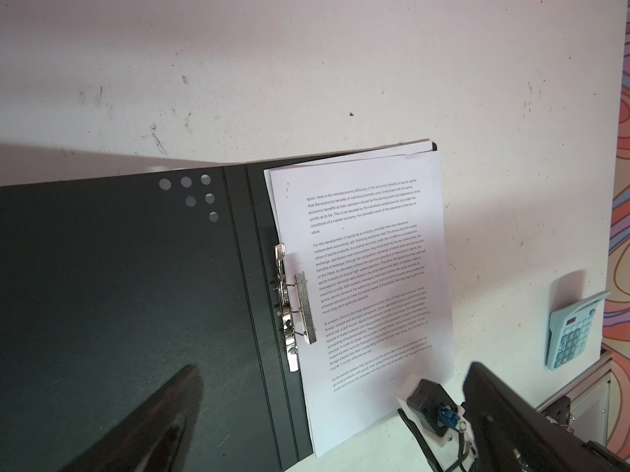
Looking at the spot at pixel <343, 359> and the metal clip @ <306, 308>, the camera sits closer to the metal clip @ <306, 308>.
In this image, the depth of the spot at pixel <269, 341> is roughly 271 millimeters.
When the spot at pixel <388, 351> and the spot at pixel <171, 189> are compared by distance to the camera, the closer is the spot at pixel <171, 189>.
Looking through the camera, the spot at pixel <227, 232> is about 242 millimeters away.
Measured from the camera, the spot at pixel <108, 324> is 215 millimeters away.
Relative to the camera, the spot at pixel <237, 321> sits at a depth of 255 millimeters.
